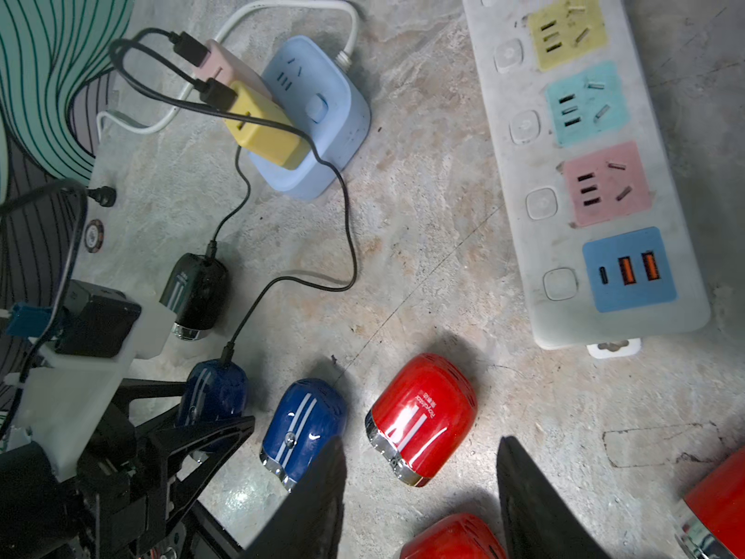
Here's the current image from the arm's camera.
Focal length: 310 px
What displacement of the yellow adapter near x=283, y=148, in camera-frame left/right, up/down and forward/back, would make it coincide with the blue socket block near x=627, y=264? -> 7.7 inches to the right, then 3.0 inches down, then 2.4 inches back
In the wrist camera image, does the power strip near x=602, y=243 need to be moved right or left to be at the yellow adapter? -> Left
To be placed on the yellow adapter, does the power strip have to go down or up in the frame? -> Up
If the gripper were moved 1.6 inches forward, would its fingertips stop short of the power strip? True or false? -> True
